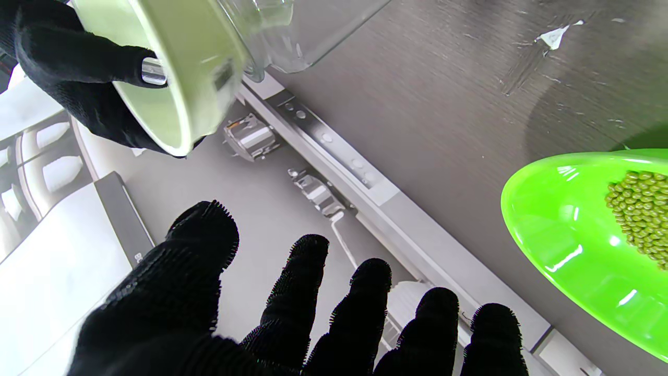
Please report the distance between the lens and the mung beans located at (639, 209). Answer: 17.7 centimetres, roughly.
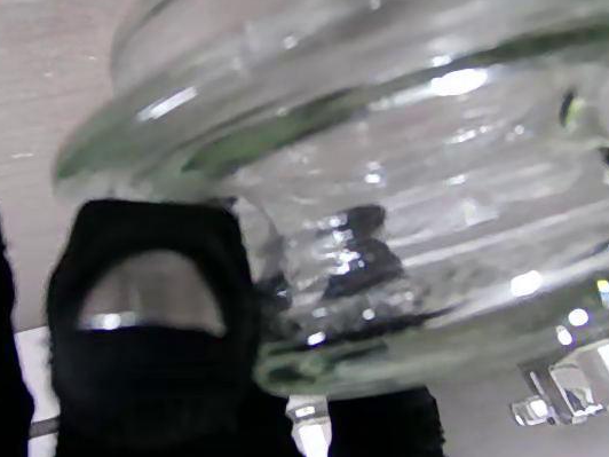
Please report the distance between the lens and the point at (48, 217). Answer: 24.6 centimetres, roughly.
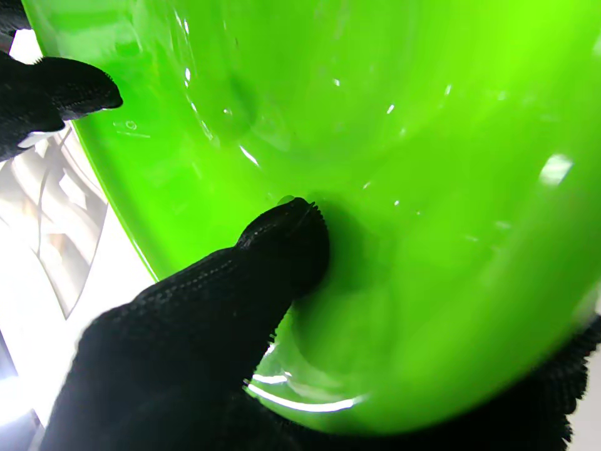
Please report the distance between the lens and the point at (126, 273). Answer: 59.2 centimetres, roughly.
